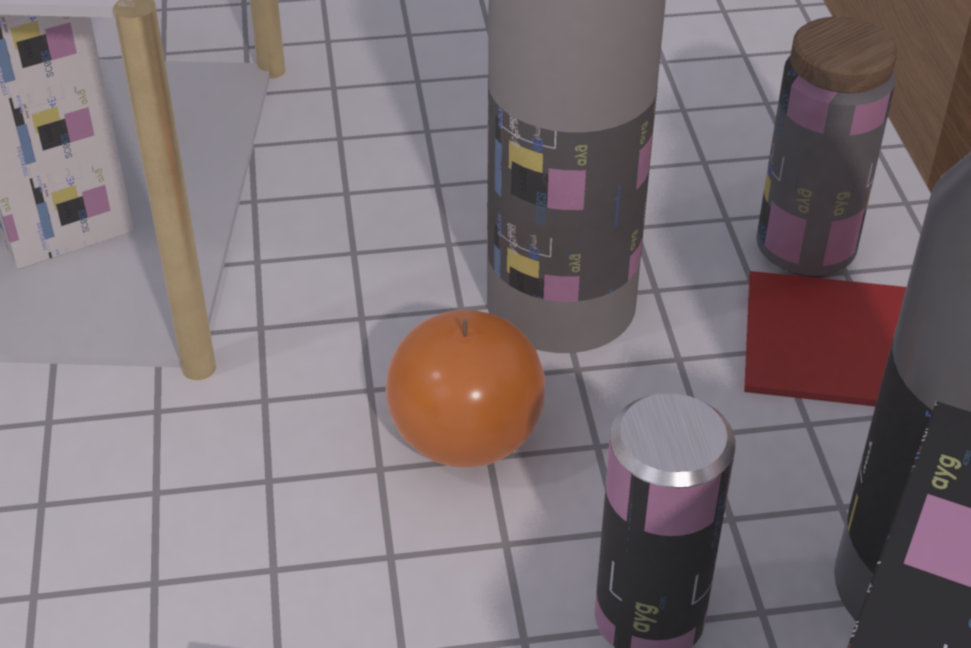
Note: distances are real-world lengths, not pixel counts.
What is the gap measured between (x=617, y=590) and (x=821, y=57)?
31.8 cm

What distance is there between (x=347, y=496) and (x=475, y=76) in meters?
0.385

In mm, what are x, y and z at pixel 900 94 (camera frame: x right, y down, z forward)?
(615, -340, 2274)

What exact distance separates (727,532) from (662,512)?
5.76 inches

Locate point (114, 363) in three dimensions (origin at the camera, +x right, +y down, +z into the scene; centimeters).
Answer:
(-20.9, 2.2, 86.3)

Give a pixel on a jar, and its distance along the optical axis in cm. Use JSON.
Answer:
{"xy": [826, 144], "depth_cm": 84.6}

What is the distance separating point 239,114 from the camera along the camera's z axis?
3.368ft

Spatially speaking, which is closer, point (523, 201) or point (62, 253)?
point (523, 201)

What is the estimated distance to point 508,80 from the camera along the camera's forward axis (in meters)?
0.763

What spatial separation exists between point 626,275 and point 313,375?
0.183 meters

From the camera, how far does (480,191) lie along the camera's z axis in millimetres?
978

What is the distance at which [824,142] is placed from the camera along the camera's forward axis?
0.845m

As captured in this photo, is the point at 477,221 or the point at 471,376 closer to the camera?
the point at 471,376

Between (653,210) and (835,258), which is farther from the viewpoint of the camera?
(653,210)

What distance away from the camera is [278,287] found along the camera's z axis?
912mm

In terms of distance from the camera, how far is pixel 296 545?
77.3 cm

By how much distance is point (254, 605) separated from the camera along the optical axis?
0.746 metres

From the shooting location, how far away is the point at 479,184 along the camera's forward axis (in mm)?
983
